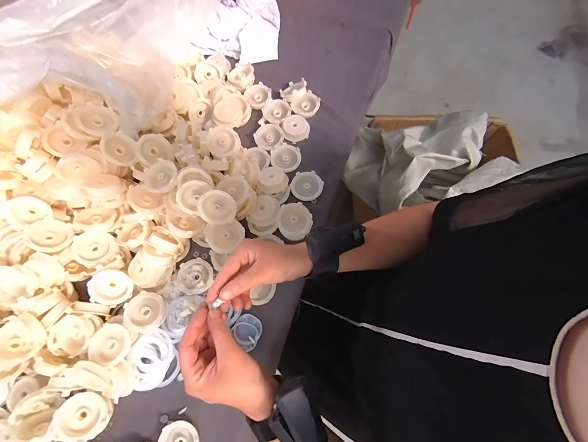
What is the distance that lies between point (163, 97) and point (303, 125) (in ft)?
0.813

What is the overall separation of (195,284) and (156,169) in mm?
188

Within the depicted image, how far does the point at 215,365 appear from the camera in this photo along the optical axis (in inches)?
11.14

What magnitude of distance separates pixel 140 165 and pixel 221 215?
16.5cm

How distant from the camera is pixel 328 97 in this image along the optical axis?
539 millimetres

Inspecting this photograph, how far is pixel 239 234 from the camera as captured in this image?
1.382 ft

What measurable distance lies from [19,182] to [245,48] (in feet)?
1.523

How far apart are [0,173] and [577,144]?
2119 mm

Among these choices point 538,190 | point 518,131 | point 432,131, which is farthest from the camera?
point 518,131

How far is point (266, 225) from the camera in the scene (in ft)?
1.481

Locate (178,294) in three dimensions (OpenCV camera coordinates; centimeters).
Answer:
(-17.7, 11.3, 42.3)

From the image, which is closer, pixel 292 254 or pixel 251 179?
pixel 292 254

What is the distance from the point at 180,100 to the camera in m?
0.500

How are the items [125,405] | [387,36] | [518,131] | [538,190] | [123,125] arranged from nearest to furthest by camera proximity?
[538,190], [125,405], [123,125], [387,36], [518,131]

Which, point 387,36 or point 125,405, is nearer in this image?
point 125,405

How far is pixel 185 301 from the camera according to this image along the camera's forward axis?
1.352 feet

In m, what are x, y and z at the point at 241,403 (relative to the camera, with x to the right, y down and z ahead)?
(-0.054, 0.187, 0.282)

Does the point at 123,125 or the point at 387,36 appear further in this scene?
the point at 387,36

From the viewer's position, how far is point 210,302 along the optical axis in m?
0.314

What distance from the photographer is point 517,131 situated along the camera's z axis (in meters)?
1.418

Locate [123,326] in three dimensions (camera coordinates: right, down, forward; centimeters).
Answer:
(-23.8, 14.8, 38.5)

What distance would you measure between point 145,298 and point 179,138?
268 millimetres

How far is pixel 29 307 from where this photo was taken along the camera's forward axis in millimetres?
367
